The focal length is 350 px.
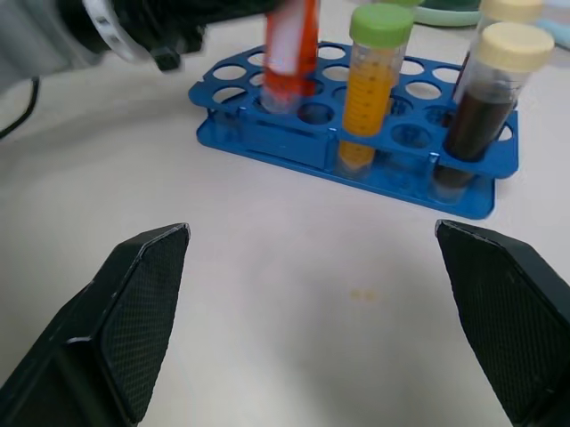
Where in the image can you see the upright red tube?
(290, 53)

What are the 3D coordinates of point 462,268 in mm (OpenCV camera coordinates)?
(46, 14, 88)

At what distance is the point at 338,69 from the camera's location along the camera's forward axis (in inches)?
12.33

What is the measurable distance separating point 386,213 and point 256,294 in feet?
0.39

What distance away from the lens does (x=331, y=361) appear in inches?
7.53

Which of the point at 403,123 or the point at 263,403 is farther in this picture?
the point at 403,123

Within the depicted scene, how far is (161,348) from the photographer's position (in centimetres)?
7.8

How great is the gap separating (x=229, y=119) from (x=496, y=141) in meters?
0.21

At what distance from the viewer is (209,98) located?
0.949ft

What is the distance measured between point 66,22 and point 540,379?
0.905 ft

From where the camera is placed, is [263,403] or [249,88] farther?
[249,88]

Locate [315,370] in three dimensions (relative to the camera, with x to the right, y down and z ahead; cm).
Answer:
(1.9, 8.6, 18.9)

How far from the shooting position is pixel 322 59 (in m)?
0.32

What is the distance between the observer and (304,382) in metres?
0.19

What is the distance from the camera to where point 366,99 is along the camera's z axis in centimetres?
23.3

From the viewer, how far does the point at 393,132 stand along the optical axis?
0.851ft

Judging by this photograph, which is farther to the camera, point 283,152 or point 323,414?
point 283,152

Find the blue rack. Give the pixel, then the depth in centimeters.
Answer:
(266, 142), 28.4 centimeters

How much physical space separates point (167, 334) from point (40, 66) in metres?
0.23
